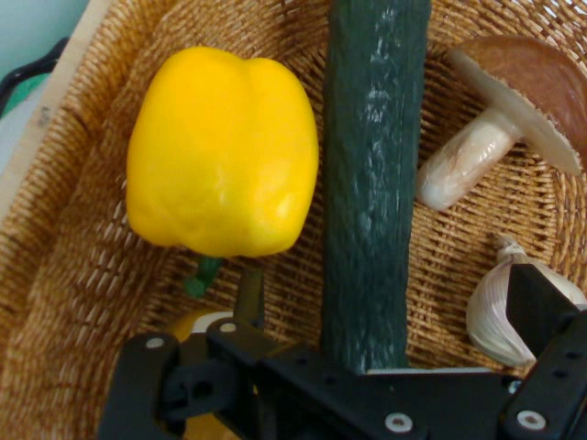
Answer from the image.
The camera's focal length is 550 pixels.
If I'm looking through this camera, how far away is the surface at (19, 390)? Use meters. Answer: The depth is 0.207 meters.
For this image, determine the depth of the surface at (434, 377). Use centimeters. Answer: Close to 11.7 centimeters.
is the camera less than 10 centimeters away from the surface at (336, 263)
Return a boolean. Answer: False
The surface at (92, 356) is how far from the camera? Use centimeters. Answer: It's about 24.0 centimeters away.
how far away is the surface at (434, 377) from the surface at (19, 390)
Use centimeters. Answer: Just about 16.1 centimeters.
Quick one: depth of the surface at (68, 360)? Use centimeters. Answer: I'd say 23.2 centimeters.
